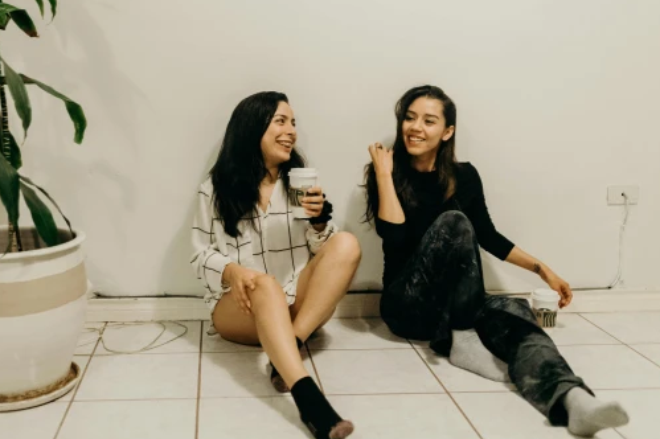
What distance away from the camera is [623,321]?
2450 mm

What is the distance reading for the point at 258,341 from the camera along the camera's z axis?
2069 millimetres

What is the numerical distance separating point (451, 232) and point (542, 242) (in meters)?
0.66

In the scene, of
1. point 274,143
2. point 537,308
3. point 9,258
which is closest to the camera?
point 9,258

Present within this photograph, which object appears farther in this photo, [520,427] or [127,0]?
[127,0]

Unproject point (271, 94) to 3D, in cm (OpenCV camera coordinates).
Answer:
(-18, -38, 198)

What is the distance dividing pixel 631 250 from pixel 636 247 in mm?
21

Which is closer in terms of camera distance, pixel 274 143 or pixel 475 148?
pixel 274 143

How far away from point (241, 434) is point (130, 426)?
28 centimetres

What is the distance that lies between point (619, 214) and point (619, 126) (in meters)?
0.32

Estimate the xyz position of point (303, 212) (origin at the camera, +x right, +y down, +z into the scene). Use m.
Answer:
(-0.07, -0.02, 1.76)

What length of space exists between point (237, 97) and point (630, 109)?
1.38m

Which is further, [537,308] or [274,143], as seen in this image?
[537,308]

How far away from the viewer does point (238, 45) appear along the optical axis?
213cm

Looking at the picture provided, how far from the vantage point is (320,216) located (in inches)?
76.4

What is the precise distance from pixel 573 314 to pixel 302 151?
1163 mm

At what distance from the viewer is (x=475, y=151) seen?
2.35 m

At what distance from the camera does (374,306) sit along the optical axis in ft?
7.85

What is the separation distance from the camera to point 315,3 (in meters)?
2.15

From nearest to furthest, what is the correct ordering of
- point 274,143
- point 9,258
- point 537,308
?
point 9,258 < point 274,143 < point 537,308

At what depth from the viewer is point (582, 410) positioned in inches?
62.8

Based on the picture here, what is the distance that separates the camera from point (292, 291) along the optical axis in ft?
6.72

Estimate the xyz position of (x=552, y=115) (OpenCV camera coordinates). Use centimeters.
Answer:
(77, -37, 237)
